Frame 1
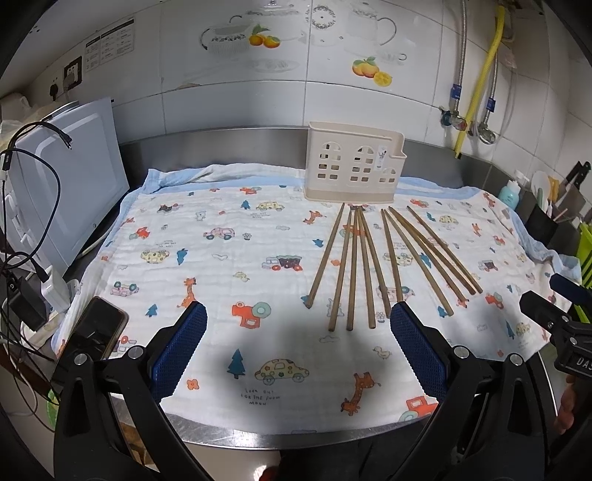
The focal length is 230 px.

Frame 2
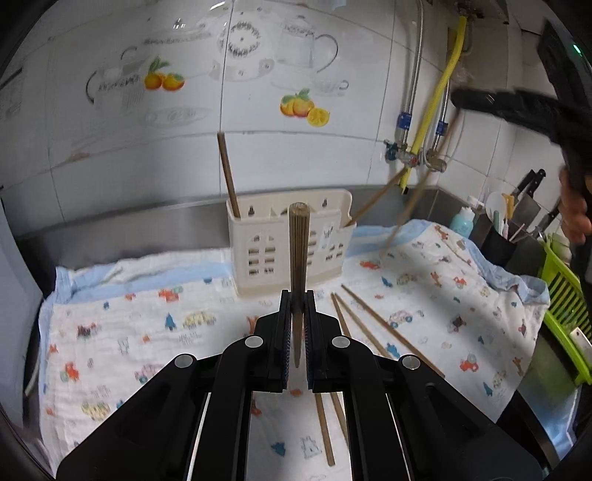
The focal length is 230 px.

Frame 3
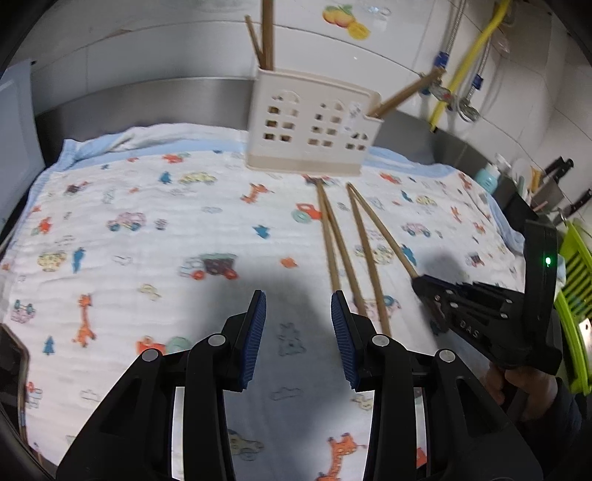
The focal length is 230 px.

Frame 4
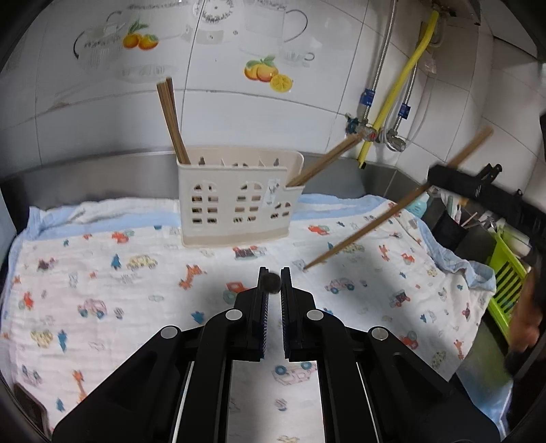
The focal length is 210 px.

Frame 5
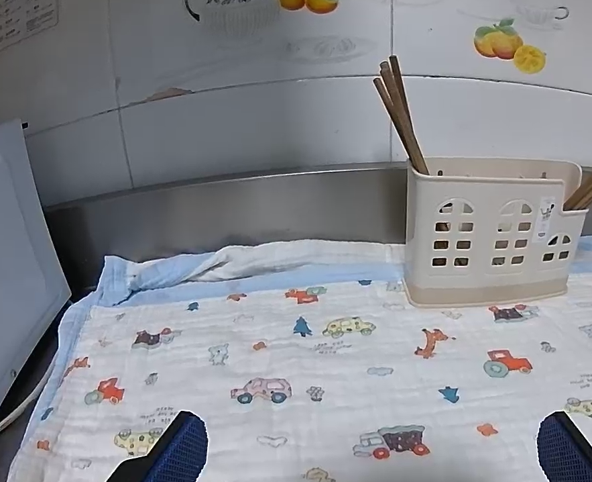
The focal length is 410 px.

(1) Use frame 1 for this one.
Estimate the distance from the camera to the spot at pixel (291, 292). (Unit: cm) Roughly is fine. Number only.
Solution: 27
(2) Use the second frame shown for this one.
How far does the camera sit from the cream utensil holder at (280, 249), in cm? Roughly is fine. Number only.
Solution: 31
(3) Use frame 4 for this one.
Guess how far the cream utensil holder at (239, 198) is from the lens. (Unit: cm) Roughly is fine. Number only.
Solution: 29
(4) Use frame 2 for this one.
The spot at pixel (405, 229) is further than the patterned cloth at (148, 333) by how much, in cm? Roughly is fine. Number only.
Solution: 34
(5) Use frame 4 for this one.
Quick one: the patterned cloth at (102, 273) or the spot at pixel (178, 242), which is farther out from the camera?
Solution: spot at pixel (178, 242)
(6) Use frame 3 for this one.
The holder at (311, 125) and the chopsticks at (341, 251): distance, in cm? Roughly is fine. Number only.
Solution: 17
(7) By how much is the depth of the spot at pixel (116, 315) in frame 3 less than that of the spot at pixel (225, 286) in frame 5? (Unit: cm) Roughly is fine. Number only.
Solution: 35
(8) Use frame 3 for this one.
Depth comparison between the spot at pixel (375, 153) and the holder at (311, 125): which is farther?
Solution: spot at pixel (375, 153)
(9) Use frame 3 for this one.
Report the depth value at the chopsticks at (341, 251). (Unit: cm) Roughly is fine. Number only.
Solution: 24
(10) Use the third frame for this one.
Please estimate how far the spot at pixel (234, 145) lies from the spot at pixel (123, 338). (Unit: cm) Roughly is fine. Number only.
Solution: 32
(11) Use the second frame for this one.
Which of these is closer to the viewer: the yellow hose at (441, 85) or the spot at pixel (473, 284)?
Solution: yellow hose at (441, 85)
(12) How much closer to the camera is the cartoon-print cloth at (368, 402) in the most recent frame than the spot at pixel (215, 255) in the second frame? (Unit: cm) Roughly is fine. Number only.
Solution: 9
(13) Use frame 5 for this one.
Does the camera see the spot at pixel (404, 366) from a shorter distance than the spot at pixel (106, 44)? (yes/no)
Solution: yes
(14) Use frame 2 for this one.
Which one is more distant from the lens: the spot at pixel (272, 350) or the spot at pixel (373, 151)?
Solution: spot at pixel (373, 151)
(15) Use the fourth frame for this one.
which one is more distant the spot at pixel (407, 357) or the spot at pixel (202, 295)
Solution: spot at pixel (202, 295)
